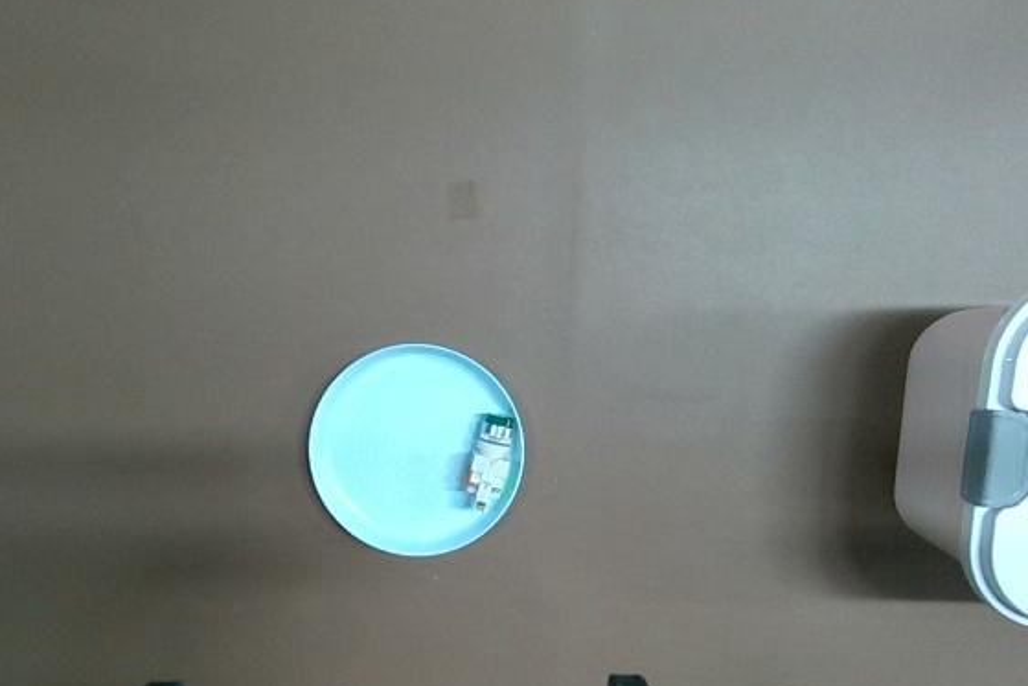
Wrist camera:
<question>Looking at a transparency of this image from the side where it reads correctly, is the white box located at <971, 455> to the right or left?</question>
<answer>right</answer>
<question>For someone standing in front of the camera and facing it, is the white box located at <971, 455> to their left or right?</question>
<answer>left</answer>
